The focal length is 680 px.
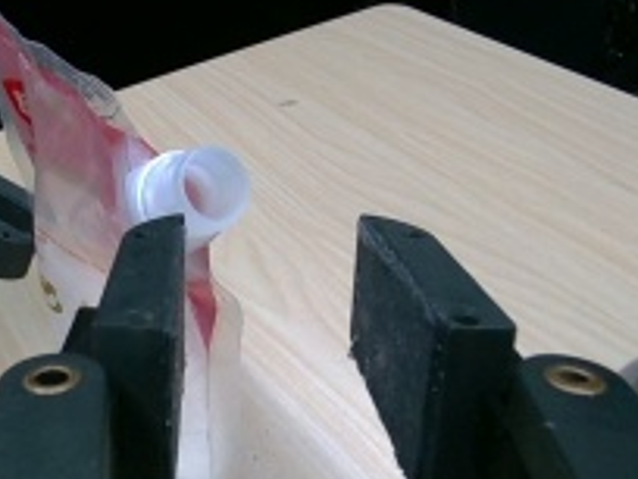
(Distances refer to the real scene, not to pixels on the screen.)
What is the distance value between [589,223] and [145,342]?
0.417m

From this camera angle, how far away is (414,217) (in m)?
0.445

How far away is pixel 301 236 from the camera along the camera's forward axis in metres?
0.427

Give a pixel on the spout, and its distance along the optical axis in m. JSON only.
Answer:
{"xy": [192, 189], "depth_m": 0.135}

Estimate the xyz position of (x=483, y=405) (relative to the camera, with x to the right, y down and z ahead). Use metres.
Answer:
(0.018, 0.018, 0.079)

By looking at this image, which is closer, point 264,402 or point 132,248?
point 132,248

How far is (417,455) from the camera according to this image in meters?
0.082

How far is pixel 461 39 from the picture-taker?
2.151ft

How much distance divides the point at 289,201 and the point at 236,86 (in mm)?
171

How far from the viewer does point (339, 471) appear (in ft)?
0.998

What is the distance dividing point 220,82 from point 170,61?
85.6 cm

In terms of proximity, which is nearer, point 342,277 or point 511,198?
point 342,277

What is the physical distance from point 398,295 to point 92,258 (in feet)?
0.382

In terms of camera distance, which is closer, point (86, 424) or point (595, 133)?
point (86, 424)

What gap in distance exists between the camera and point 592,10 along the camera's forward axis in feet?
5.108

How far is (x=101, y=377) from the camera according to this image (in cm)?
6.7

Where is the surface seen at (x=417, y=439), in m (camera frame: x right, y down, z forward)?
(0.011, 0.023, 0.082)

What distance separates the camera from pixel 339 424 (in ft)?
1.060
